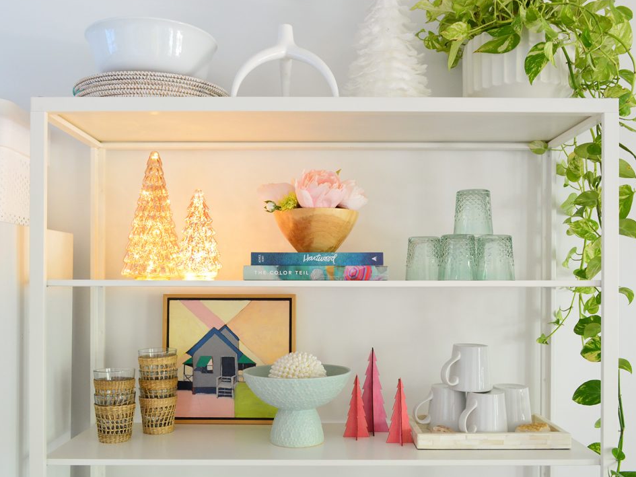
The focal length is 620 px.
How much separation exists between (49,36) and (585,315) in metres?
1.34

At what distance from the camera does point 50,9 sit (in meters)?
1.38

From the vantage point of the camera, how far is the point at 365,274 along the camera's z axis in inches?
43.2

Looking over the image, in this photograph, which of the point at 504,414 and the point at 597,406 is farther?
the point at 597,406

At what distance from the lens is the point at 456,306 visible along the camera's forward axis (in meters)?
1.37

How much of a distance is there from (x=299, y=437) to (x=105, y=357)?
50 cm

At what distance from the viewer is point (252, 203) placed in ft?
4.51

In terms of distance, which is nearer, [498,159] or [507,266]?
[507,266]

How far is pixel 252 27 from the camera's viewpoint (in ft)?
4.53

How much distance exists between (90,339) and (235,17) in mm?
777

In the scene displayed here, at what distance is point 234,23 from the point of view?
4.53ft

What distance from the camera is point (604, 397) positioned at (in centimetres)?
104

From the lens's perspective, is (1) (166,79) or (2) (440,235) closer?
(1) (166,79)

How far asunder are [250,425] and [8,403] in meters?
0.47

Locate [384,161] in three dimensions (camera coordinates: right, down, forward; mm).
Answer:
(148, -171, 1374)

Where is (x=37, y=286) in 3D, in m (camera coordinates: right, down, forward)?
(-0.47, 0.08, 1.05)

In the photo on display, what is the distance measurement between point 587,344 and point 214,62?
98 centimetres

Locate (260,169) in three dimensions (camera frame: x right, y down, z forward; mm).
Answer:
(-129, -154, 1376)

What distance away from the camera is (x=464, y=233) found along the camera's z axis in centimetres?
117

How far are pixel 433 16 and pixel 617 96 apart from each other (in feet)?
1.30

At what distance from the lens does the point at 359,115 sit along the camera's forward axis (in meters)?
1.09
